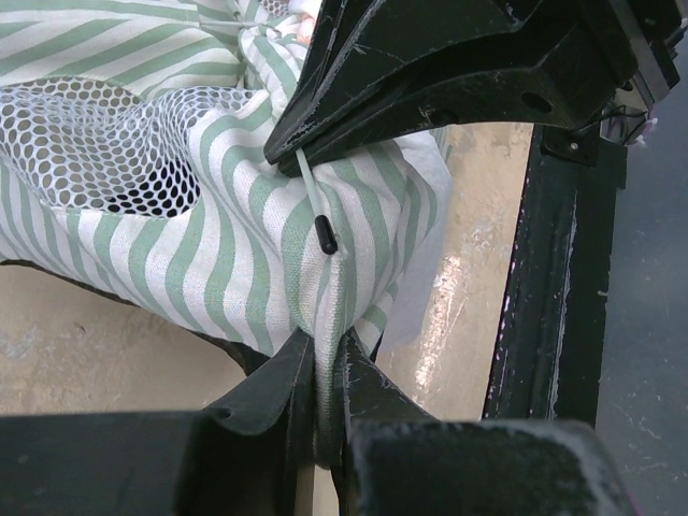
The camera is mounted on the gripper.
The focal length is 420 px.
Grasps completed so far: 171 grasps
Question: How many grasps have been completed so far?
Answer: 171 grasps

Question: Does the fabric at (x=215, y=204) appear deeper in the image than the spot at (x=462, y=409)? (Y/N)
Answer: N

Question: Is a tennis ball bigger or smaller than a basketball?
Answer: A tennis ball is smaller than a basketball.

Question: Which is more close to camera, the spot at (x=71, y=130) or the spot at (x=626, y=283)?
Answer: The spot at (x=71, y=130)

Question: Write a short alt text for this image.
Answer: Black gripper jaws pinch a striped fabric item with mesh over a tan surface.

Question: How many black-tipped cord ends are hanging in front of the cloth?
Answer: There is one black-tipped cord end.

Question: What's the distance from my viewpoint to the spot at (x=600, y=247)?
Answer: 47.6 cm

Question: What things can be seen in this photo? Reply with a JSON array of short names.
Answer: ["striped fabric", "white mesh", "cord with a black tip", "black gripper jaws", "tan surface"]

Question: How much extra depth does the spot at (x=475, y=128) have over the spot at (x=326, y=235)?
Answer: 39.3 cm

